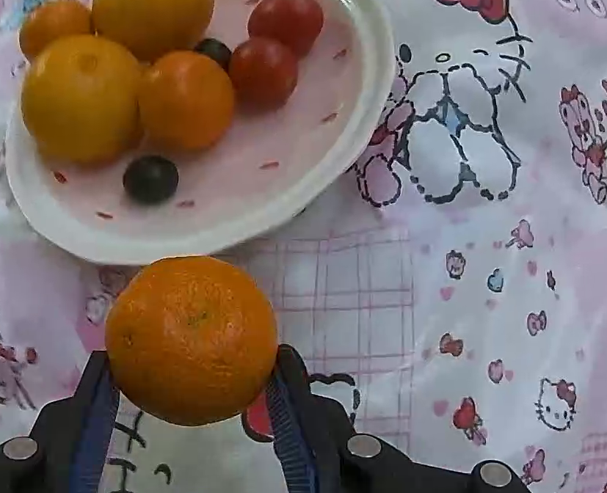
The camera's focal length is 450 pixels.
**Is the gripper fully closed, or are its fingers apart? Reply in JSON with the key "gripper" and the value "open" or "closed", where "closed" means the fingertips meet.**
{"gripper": "open"}

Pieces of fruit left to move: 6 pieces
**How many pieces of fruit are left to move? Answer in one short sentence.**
There are 6 pieces of fruit left to move.

**i need the depth for the mandarin at (191,340)
[millimeters] Return JSON.**
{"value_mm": 99}

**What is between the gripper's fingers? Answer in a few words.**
an orange citrus fruit

**How far apart are the white plate at (341,128) and point (141,477) in real space, point to point? [millimeters] Return JSON.**
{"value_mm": 160}

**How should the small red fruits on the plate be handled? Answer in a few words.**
gently, without squeezing hard

**Between point (511,420) and the white plate at (341,128), what's closest to the camera? Return JSON.**
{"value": "point (511,420)"}

